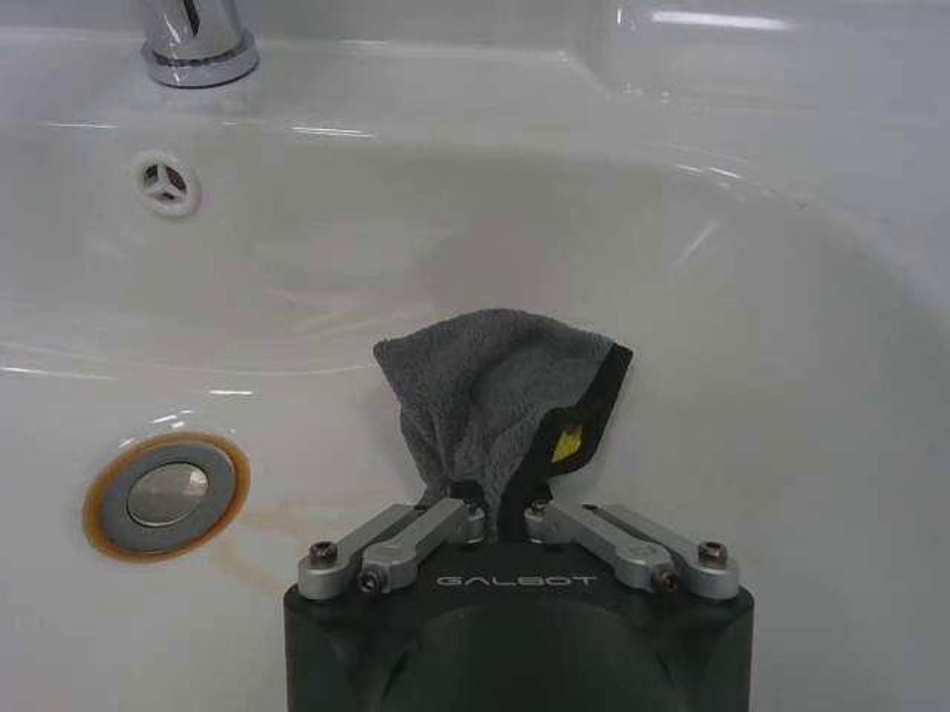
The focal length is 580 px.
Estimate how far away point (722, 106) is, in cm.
24.5
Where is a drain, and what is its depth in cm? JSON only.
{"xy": [166, 184], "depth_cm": 24.2}
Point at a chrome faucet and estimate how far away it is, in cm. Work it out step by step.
Location: (199, 45)
Edges: (146, 43), (253, 43)
Size in pixels = 253 − 146 = 107 px
Actual size ≈ 4.4 cm
Distance = focal length × actual size / size in pixels = 580 × 4.4 / 107 = 23.9 cm
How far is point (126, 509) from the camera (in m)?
0.25
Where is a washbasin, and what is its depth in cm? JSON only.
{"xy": [380, 200], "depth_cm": 24.0}
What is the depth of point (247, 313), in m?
0.27
